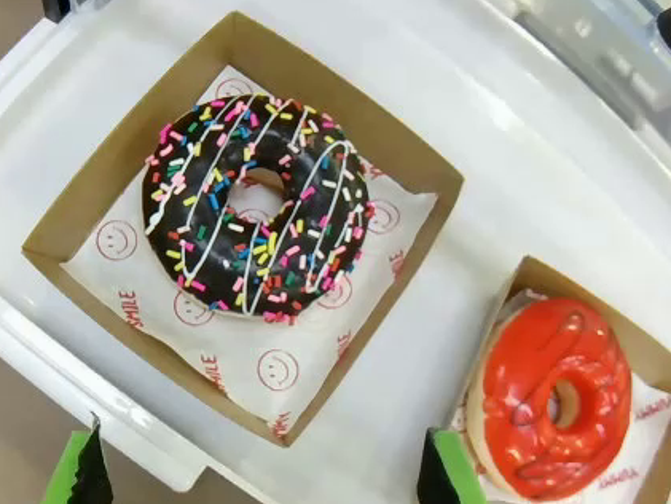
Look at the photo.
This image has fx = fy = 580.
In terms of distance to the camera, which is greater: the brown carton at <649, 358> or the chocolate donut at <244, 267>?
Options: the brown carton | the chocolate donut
the brown carton

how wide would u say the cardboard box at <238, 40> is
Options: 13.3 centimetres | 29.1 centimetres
13.3 centimetres

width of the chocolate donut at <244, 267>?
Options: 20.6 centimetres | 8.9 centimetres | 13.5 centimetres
8.9 centimetres

